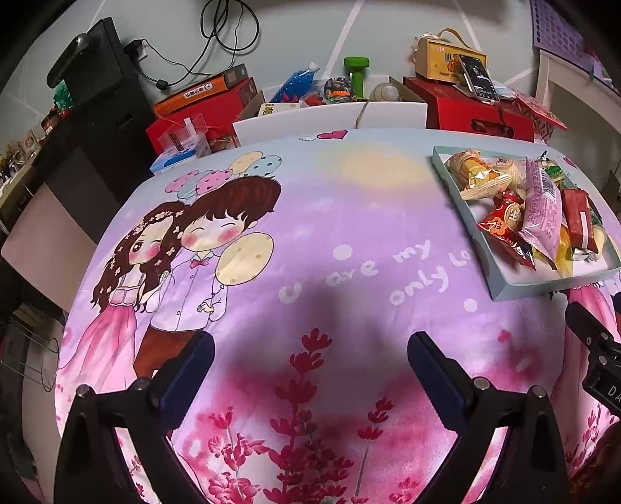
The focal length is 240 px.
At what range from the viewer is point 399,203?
0.836 feet

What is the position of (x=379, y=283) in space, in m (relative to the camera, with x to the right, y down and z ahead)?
(0.061, 0.015, 0.202)

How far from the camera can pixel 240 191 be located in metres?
0.317

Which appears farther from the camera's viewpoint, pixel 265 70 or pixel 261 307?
pixel 265 70

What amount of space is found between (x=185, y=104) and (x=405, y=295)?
2.233ft

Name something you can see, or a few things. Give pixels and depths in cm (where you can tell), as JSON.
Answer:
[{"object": "tray", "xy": [501, 287], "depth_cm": 15.5}, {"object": "black cabinet", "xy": [105, 116]}, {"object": "cloth-covered table", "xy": [311, 233], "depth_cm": 24.9}]

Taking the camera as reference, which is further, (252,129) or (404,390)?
(252,129)

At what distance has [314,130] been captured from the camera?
1.400ft

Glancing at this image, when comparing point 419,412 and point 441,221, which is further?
point 441,221

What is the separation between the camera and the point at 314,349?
0.591 feet

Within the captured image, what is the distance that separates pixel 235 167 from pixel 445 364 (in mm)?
395

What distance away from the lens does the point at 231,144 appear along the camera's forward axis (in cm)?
54.8

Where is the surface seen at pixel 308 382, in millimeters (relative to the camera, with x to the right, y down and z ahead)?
(-1, 87, 165)

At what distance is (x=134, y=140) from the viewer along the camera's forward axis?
0.472 m

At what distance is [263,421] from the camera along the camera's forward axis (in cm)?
15.1

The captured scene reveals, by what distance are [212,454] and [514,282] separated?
31.6 centimetres

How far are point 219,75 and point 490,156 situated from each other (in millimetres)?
612

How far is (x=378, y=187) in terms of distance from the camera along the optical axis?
0.277m
